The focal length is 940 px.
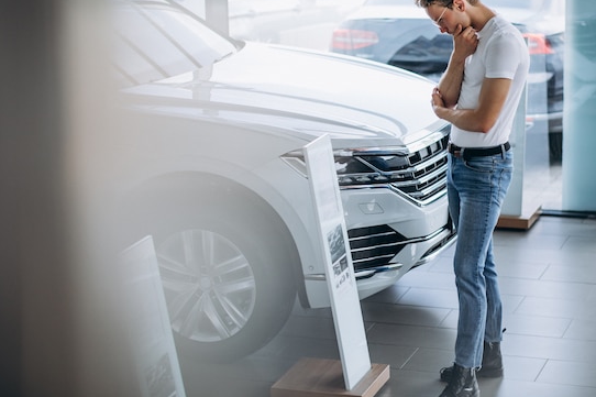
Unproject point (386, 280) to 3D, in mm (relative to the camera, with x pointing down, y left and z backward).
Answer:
(358, -384, -4074)

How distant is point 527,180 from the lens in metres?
6.74

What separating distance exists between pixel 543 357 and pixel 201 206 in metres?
1.61

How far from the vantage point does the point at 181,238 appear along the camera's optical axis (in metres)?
4.05

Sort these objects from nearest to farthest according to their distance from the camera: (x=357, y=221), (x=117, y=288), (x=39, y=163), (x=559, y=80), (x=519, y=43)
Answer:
(x=39, y=163), (x=117, y=288), (x=519, y=43), (x=357, y=221), (x=559, y=80)

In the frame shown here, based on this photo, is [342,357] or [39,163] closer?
[39,163]

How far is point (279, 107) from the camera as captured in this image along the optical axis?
4103 millimetres

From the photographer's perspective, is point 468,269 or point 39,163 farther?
point 468,269

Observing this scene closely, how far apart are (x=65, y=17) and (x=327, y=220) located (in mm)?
2315

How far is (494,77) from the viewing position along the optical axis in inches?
130

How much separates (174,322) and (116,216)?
529 mm

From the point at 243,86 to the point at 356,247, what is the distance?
93cm

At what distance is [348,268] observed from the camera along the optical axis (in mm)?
3702

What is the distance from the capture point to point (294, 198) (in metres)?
3.92

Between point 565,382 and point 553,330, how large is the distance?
0.64 meters

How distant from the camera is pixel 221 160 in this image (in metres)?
3.94

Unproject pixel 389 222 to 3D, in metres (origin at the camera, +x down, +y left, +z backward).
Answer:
(0.10, -0.39, -4.03)

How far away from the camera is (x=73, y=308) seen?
1406mm

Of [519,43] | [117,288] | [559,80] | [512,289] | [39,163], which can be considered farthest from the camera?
[559,80]

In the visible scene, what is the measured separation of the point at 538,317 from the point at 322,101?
150cm

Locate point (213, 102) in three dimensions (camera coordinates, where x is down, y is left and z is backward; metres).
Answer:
(-0.41, 0.36, -4.06)

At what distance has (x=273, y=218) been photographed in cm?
397
